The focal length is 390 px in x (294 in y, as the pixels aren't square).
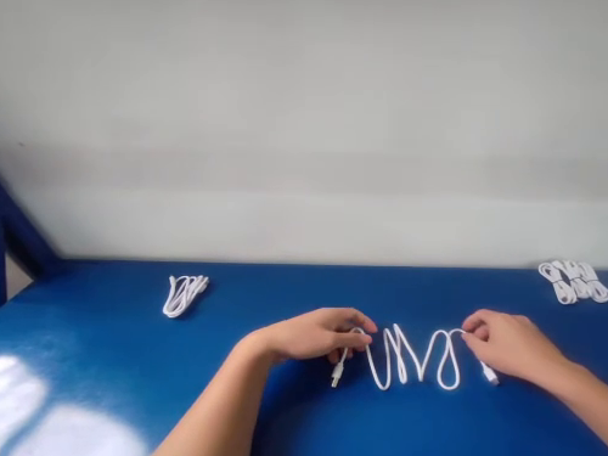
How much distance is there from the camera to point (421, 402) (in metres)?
0.37

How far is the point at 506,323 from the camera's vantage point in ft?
1.26

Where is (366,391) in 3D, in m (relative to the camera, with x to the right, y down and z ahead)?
(0.066, 0.227, 0.384)

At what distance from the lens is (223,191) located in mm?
563

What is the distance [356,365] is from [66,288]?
1.545 feet

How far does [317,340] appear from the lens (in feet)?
1.20

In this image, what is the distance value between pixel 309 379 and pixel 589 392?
270 millimetres

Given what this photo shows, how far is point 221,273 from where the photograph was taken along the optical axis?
2.058 ft

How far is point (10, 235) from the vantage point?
626 mm

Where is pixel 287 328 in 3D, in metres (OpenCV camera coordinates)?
(-0.014, 0.130, 0.373)

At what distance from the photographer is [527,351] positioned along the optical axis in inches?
13.98

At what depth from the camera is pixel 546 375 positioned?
331 millimetres

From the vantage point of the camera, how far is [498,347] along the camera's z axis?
0.37 metres

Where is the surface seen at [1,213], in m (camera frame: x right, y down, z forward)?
(-0.410, -0.022, 0.609)
